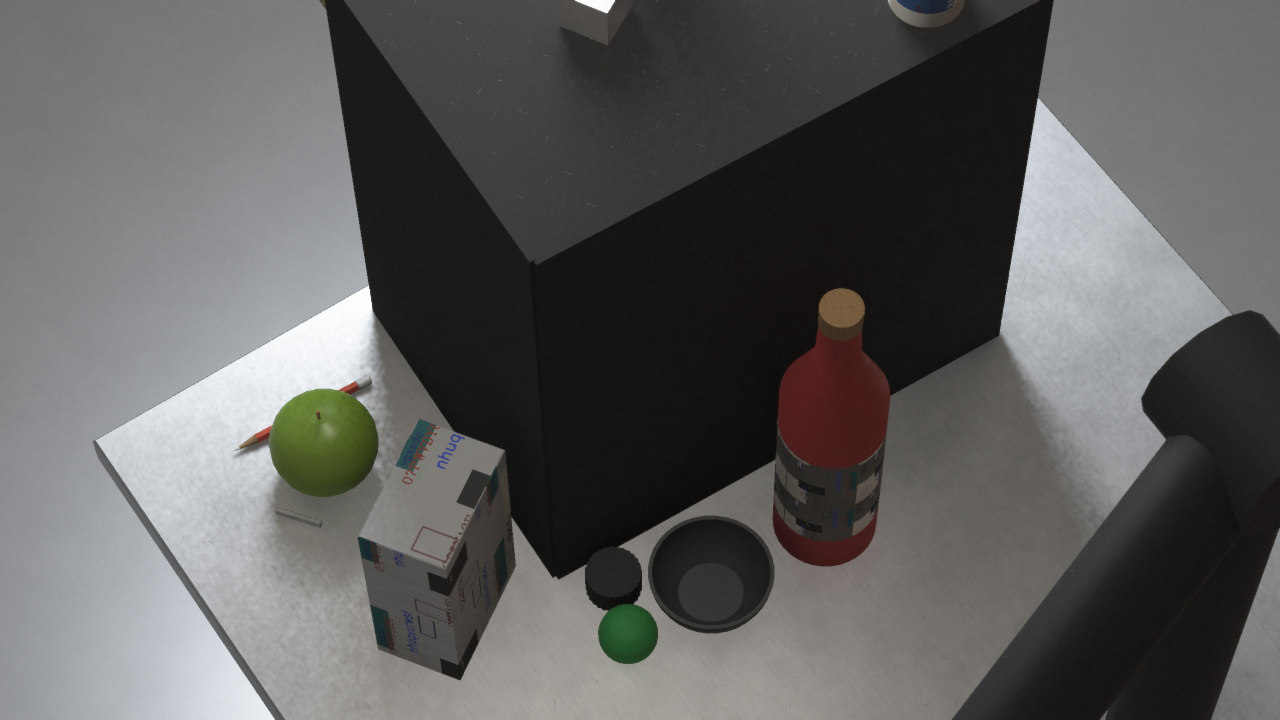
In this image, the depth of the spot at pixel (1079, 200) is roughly 2.58 m.
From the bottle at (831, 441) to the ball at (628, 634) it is 0.22 m.
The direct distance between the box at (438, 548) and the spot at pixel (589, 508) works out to 0.16 m.
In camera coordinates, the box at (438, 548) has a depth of 2.23 m.
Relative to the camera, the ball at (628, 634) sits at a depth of 2.35 m.
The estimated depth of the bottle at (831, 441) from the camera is 2.26 m.
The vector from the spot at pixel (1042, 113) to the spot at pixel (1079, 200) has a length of 0.08 m.
